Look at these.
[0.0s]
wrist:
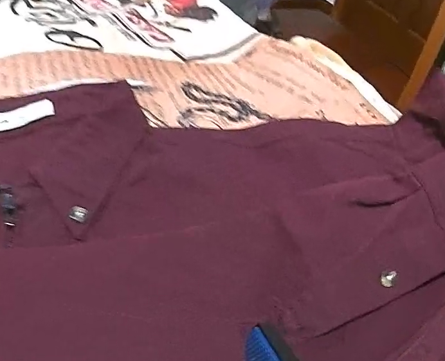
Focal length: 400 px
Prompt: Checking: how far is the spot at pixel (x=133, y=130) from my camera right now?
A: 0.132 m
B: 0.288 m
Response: B

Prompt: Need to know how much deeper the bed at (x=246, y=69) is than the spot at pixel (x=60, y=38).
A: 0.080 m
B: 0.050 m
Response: A

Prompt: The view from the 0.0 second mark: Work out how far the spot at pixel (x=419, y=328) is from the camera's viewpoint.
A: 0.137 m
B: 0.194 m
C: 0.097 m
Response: B

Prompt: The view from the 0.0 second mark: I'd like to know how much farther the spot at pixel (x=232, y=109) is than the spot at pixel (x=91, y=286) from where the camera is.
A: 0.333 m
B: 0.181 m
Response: B

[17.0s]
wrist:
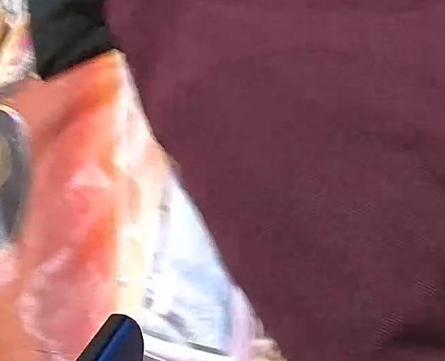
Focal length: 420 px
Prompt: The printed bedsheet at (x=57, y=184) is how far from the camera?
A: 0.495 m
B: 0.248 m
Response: B

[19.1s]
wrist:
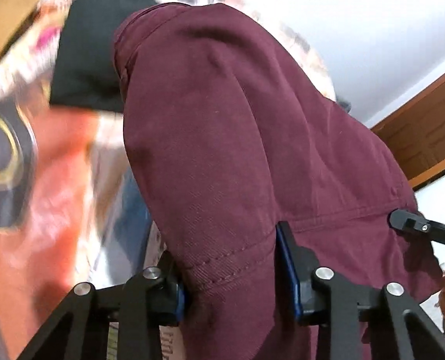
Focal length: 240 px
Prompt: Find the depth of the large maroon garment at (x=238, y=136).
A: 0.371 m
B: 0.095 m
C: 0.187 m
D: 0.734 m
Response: B

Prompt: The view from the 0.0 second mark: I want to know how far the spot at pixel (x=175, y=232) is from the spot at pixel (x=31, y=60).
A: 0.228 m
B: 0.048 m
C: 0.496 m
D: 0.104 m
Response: A

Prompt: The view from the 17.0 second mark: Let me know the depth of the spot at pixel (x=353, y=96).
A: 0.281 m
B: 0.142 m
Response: B

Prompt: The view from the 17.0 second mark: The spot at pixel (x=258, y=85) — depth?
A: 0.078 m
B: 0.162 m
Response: B

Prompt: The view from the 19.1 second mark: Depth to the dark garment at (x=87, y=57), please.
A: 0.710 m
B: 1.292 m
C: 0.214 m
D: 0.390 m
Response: C

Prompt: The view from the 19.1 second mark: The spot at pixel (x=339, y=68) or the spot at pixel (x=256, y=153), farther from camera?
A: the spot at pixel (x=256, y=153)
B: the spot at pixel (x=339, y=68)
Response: B

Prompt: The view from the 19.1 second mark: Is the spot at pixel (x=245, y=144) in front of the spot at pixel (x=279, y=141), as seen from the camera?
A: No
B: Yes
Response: B

